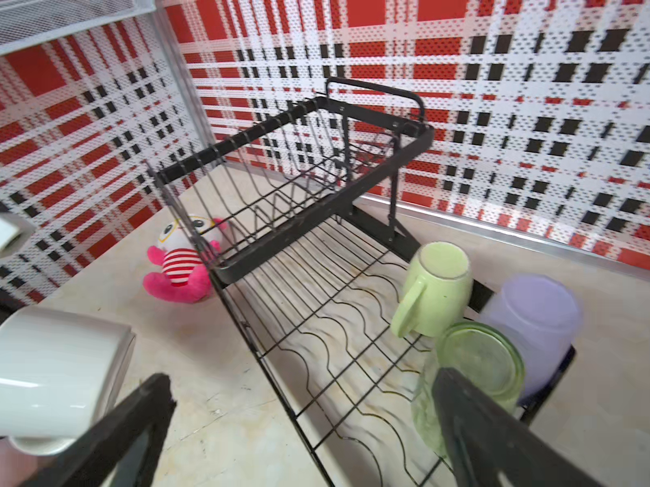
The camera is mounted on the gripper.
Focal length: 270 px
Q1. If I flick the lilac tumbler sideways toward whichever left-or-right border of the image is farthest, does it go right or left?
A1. Left

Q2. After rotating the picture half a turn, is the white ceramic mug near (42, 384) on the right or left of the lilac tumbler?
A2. Right

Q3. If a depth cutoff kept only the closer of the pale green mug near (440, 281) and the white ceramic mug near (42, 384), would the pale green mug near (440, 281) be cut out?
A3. Yes

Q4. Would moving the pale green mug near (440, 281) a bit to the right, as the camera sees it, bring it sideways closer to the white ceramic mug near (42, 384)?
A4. No

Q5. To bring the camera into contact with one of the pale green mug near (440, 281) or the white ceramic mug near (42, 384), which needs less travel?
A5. The white ceramic mug

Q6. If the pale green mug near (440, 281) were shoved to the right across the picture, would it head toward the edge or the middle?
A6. The edge

